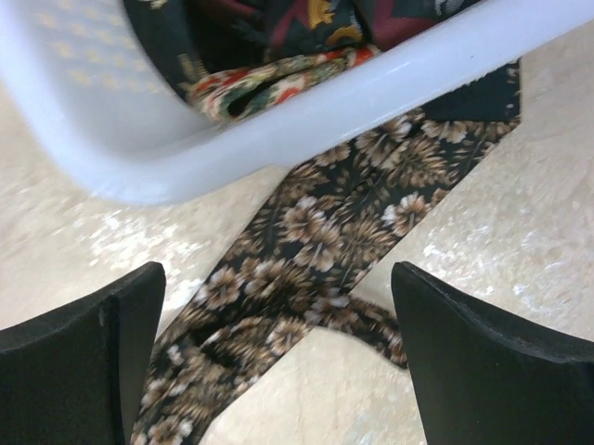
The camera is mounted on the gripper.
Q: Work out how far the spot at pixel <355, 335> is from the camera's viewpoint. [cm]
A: 21.2 centimeters.
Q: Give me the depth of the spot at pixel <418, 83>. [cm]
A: 11.3 centimeters.
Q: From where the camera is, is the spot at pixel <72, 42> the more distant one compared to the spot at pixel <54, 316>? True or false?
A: True.
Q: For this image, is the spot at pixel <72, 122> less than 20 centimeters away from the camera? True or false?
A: True.
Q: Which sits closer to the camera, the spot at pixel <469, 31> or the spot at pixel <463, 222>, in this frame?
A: The spot at pixel <469, 31>.
